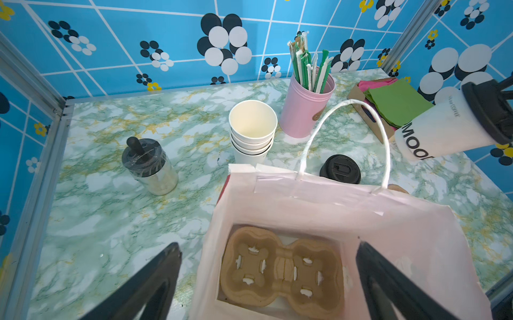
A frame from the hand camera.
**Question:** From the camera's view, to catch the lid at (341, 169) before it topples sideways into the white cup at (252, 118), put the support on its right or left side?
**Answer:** left

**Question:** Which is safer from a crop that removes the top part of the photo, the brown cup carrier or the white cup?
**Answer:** the brown cup carrier

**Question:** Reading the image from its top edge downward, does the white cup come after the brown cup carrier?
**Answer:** no

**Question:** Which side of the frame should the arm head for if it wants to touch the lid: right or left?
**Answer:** right

